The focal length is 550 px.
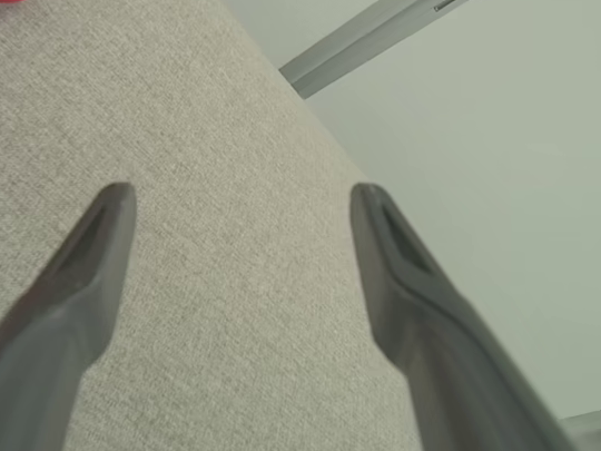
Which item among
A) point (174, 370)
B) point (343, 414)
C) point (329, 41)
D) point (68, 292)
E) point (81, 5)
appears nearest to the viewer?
point (68, 292)

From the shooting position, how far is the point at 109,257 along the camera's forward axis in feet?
0.27

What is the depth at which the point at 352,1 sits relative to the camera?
709 mm

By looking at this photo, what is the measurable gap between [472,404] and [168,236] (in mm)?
180

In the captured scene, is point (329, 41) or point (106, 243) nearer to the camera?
point (106, 243)

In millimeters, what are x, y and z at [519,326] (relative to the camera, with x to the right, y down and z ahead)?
(409, 188, 1111)

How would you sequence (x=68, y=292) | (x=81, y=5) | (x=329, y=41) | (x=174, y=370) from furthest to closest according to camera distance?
(x=329, y=41)
(x=81, y=5)
(x=174, y=370)
(x=68, y=292)

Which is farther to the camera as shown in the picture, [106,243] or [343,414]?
[343,414]

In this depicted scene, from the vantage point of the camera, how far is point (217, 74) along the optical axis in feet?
1.08

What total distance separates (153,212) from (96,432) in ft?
0.30

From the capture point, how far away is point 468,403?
2.79 inches

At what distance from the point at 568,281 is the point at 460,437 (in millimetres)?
1054

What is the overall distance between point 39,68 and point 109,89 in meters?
0.04

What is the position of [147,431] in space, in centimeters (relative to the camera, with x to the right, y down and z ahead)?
(-5.3, 7.1, 19.0)

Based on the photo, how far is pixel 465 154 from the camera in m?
0.87

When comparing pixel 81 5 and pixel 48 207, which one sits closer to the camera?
pixel 48 207

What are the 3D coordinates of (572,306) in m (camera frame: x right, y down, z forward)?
(0.485, 0.143, 1.063)

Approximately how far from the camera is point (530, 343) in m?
1.14

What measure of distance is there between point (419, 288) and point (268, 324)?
191mm

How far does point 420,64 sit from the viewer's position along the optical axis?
0.77 metres

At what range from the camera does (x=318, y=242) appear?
0.34 metres

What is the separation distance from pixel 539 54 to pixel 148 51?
2.093ft

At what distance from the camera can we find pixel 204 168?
273 mm
